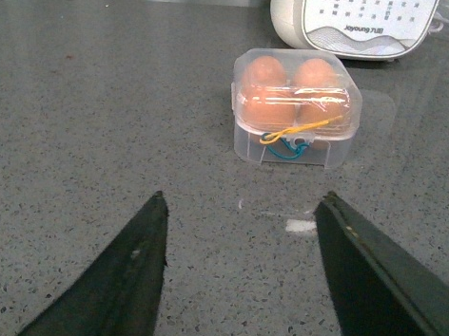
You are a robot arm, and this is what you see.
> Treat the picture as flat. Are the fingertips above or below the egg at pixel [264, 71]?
In the picture, the fingertips are below the egg at pixel [264, 71].
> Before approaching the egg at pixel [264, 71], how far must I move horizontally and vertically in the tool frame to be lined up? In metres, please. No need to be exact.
To center the egg at pixel [264, 71] on the tool axis, the gripper moves 0.04 m to the right and 0.06 m down.
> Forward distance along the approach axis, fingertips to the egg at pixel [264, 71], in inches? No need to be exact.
Depth-wise, along the approach, the egg at pixel [264, 71] lies in front of the fingers by 9 in.
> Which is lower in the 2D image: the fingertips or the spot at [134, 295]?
In the 2D image, the spot at [134, 295] appears lower than the fingertips.
